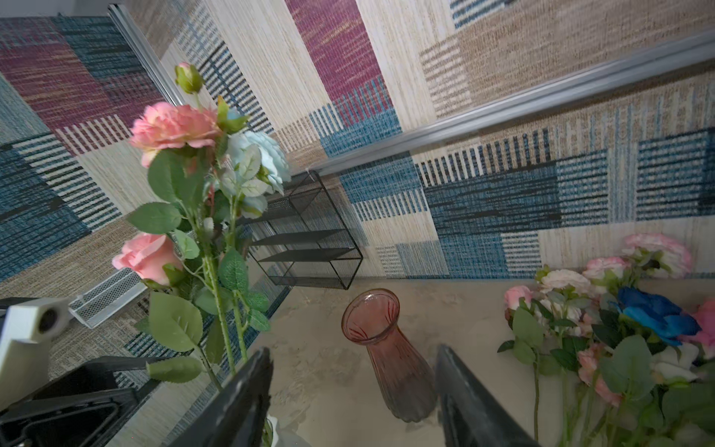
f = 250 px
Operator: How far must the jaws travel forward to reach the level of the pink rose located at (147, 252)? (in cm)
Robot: Roughly 15.0 centimetres ahead of the tips.
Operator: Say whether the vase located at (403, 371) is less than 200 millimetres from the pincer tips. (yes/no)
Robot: No.
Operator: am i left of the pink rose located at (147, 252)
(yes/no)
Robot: No.
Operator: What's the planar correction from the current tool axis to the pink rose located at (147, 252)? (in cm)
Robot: It's 20.2 centimetres to the left and 5.1 centimetres down in the gripper's frame.
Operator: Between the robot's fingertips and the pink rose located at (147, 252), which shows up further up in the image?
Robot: In the image, the pink rose located at (147, 252) appears further up.
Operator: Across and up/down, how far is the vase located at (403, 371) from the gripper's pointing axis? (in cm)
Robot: Aligning the claw with the vase located at (403, 371) in the tool frame takes 8.3 centimetres to the right and 29.7 centimetres down.
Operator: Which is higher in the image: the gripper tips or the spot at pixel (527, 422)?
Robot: The gripper tips are higher in the image.
